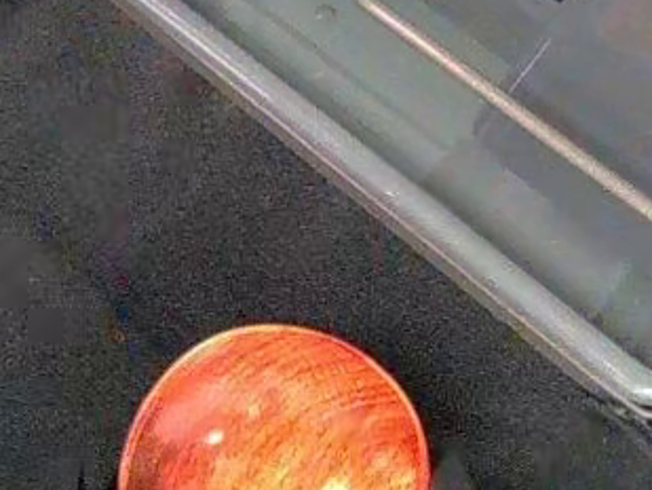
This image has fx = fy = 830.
**Estimate the distance from the camera to the point at 505,457.**
20.1 centimeters

**Along the viewing direction, how far away is the point at 336,119?**
20.0 centimeters

**I want to know how far the point at 197,218 is from the point at 480,210.**
6.6 centimeters

